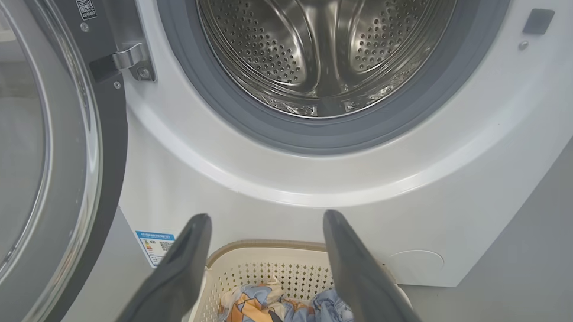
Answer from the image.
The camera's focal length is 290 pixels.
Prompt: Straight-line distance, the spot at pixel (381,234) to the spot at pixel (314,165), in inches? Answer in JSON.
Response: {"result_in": 6.0}

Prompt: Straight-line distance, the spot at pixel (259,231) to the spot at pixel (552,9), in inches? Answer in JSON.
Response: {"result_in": 16.2}

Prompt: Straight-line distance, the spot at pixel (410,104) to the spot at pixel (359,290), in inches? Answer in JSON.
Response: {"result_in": 11.3}

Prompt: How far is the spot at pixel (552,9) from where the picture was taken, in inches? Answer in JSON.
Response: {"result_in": 10.0}

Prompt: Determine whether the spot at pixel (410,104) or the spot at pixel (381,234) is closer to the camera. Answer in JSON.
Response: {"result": "spot at pixel (410,104)"}

